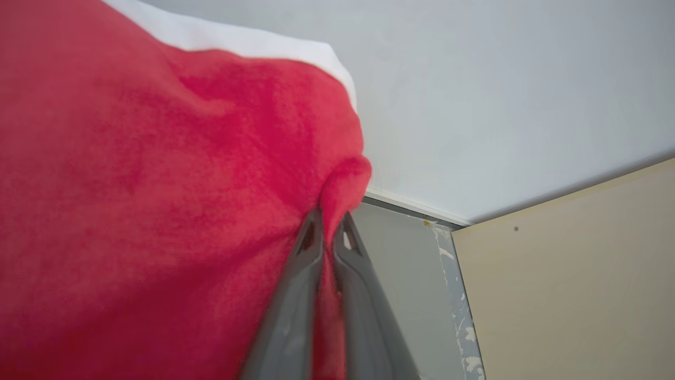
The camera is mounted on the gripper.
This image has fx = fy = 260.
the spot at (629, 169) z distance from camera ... 43.1 cm
